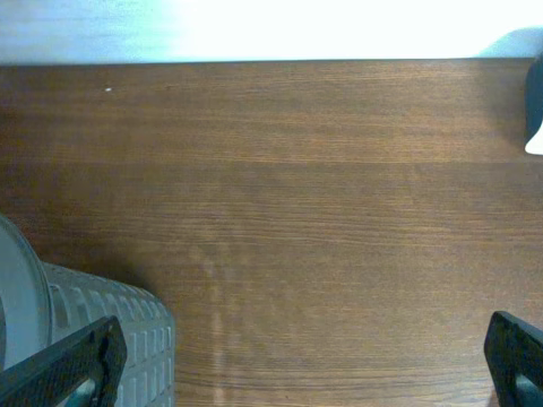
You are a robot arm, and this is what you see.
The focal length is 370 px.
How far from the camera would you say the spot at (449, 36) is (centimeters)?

I'd say 44.2 cm.

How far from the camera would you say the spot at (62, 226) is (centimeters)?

I'd say 49.8 cm.

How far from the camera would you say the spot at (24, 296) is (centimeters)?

I'd say 18.3 cm.

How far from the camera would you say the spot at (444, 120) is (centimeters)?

I'd say 45.9 cm.

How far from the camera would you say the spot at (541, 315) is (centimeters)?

I'd say 38.6 cm.

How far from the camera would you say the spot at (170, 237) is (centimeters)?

I'd say 47.3 cm.

